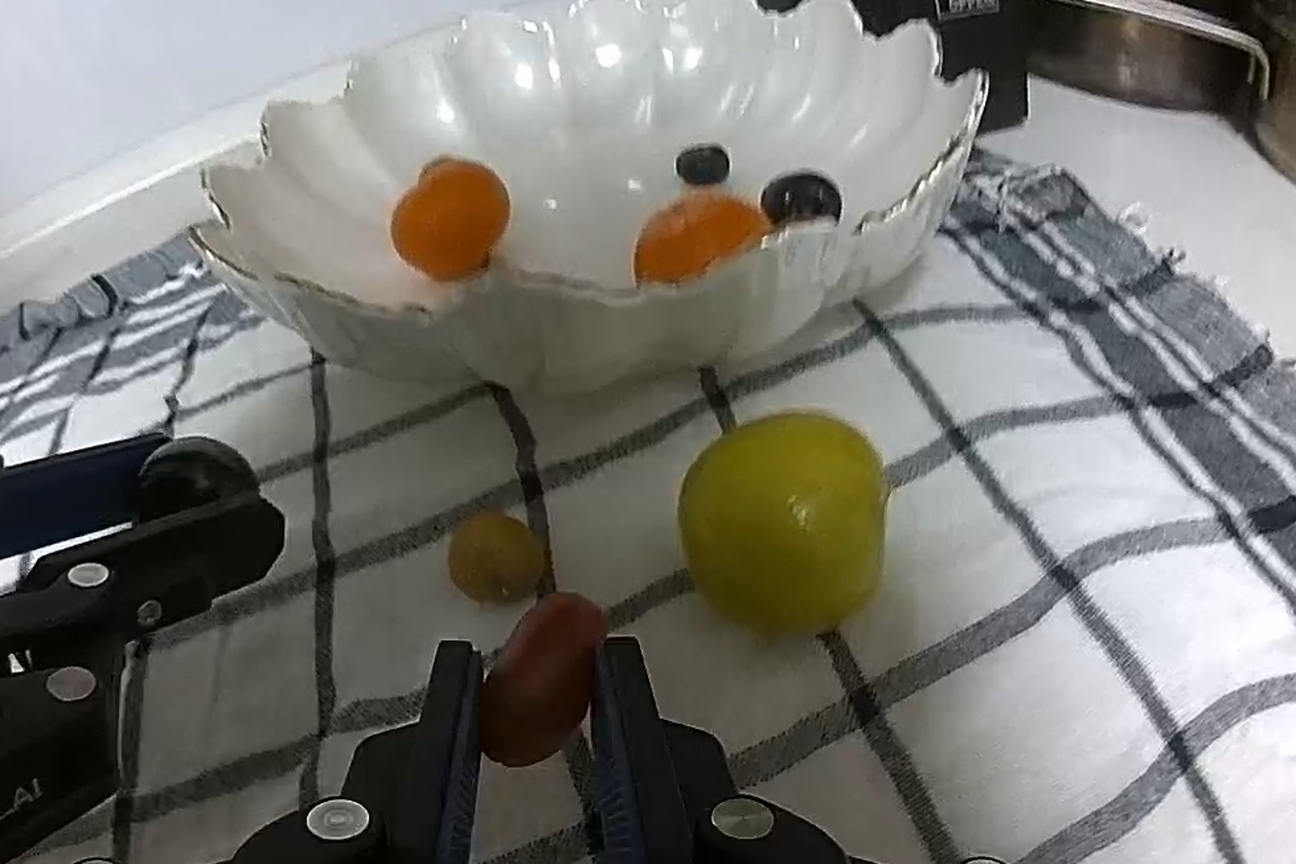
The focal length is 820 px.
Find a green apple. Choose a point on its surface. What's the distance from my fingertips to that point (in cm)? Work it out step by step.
Where the fingertips would meet: at (543, 669), depth ≈ 12.9 cm
Green apple: at (782, 520), depth ≈ 15.4 cm
Forward = object depth - fingertip depth = 15.4 - 12.9 = 2.5 cm
Right of the fingertips ≈ 4.7 cm
Down from the fingertips ≈ -2.2 cm
Total distance = √(forward² + right² + down²) = √(2.5² + 4.7² + (-2.2)²) = 5.8 cm
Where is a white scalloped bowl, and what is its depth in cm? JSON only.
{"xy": [787, 315], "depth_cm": 20.3}
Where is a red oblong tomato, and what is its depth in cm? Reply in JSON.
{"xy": [540, 683], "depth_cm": 11.8}
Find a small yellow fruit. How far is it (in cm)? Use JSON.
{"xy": [496, 553], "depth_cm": 19.2}
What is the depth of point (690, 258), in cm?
22.9
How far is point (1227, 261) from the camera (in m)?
0.234
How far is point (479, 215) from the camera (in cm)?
28.4
